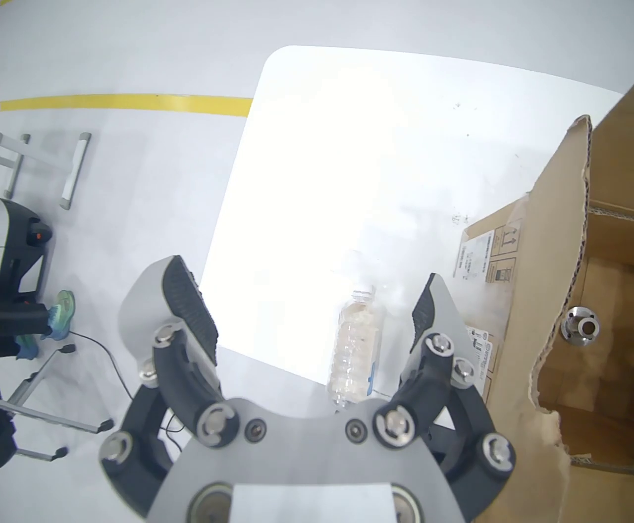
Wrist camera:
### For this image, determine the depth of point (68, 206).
Roughly 131.9 centimetres

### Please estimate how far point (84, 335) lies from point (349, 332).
Roughly 158.2 centimetres

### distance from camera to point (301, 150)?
Roughly 42.6 centimetres

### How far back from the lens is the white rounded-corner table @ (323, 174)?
Roughly 41.5 centimetres

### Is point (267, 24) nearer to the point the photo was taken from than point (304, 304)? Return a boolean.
False

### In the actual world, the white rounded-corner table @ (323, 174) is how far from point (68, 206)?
Roughly 172.5 centimetres

